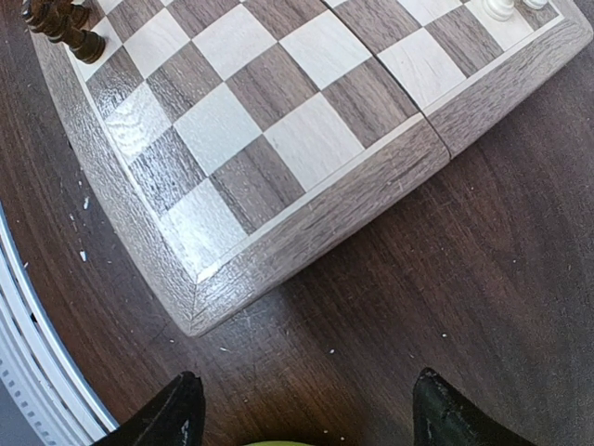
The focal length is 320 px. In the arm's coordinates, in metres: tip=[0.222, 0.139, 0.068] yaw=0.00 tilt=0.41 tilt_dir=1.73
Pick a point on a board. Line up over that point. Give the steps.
Board: at (242, 132)
Where the gripper would land: (314, 327)
Error right in the picture ≈ -0.027 m
Error up in the picture ≈ 0.091 m
Picture right, in the arm's axes = (cos(yaw), sin(yaw)) = (cos(0.00), sin(0.00)) = (1.000, 0.000)
Picture up, in the arm's axes = (-sin(yaw), cos(yaw)) = (0.000, 1.000)
Move = error right · picture right + error up · picture up = -0.027 · (1.000, 0.000) + 0.091 · (0.000, 1.000) = (-0.027, 0.091) m
Target = tip + move = (0.222, 0.139) + (-0.027, 0.091) = (0.195, 0.230) m
Distance to move = √((-0.027)² + 0.091²) = 0.095 m
Already lined up (within 0.02 m)? 0.095 ≥ 0.02, so no
